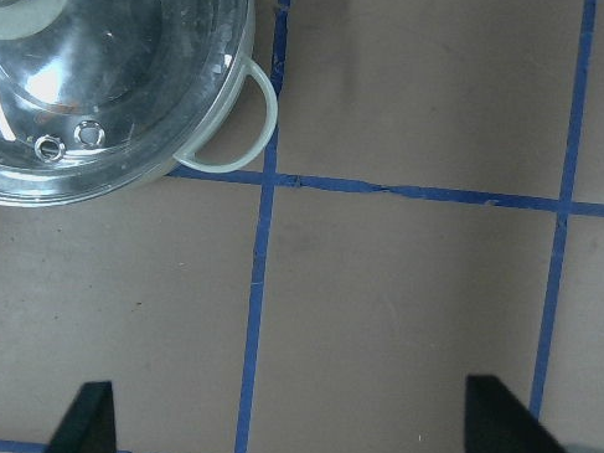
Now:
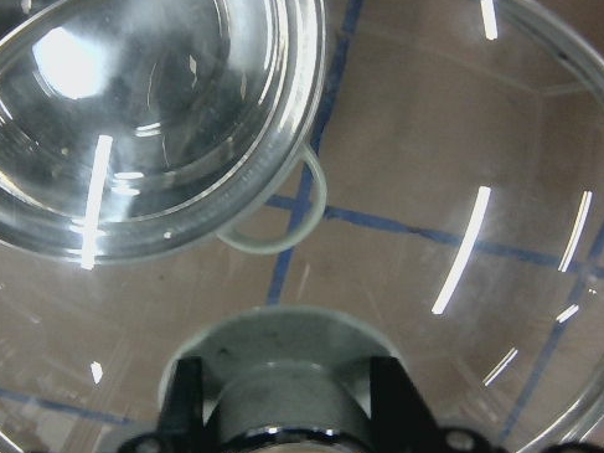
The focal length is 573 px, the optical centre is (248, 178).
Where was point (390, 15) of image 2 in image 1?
out of view
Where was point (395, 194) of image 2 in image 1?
[357, 153]
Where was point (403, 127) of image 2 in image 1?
[352, 86]
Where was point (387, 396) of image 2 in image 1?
on the gripper
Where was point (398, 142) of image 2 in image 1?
[350, 101]
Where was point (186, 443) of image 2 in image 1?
on the gripper
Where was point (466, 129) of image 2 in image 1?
[411, 81]
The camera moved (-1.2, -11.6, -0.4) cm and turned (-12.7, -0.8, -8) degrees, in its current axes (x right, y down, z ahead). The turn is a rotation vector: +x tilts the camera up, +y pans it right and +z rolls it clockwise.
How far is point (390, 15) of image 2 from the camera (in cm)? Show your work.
Same point in image 1: out of view, so can't triangulate
Estimated depth ≈ 39.8 cm
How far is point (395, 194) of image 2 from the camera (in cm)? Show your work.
Same point in image 1: (357, 153)
Lens distortion: small
With the camera's turn undone = (357, 153) rotated by (12.7, 0.8, 8) degrees = (381, 39)
Disparity in y = 39 − 194 = -155 px
Pixels from centre = 39 − 178 = -139 px
Depth = (focal length × move down − pixels from centre × move ahead) / disparity = (573 × (-11.6) − (-139) × (-0.4)) / (-155) = (-6646.8 − 55.6) / (-155) = -6702.4 / (-155) = 43.2 cm
